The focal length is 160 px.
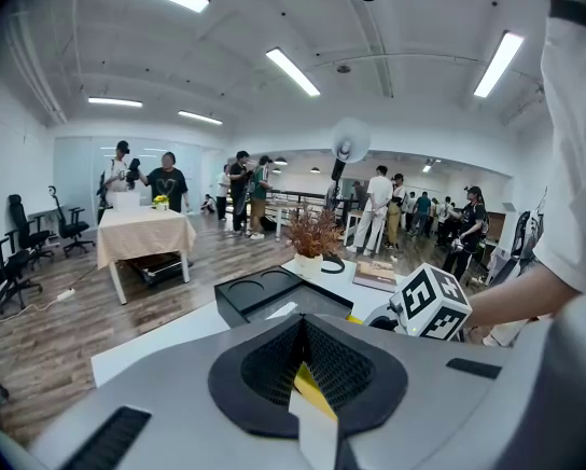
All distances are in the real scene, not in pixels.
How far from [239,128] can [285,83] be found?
2372 millimetres

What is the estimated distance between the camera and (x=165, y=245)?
4.532 ft

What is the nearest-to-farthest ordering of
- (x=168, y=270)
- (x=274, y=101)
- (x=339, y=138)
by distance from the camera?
(x=339, y=138) → (x=168, y=270) → (x=274, y=101)

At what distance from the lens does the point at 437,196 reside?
4248mm

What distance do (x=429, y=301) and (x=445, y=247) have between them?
5699 mm

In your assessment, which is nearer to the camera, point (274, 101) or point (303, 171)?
point (274, 101)

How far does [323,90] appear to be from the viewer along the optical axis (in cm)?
288.7

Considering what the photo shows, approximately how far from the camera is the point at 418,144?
94.47 inches

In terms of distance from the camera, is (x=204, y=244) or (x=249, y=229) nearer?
(x=204, y=244)

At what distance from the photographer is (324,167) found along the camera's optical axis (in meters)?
5.213

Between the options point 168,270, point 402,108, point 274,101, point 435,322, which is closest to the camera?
point 435,322

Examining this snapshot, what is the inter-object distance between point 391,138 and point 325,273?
3420 mm

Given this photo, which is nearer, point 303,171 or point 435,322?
point 435,322

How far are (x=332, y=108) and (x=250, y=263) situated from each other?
368.6cm

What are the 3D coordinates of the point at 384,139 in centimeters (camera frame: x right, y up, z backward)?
(182.0, 194.0, -273.0)

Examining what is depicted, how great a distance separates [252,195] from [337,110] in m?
2.680

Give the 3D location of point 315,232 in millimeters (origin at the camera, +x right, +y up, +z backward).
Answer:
(72, 9, -524)

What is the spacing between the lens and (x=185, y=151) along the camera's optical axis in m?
4.299

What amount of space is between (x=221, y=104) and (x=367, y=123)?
4089 mm

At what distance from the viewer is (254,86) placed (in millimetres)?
3007

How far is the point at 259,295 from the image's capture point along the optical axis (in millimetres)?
345

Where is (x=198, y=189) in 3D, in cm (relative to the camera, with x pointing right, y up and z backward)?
(-321.2, 154.8, -504.4)

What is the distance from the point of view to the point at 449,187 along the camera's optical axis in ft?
12.919
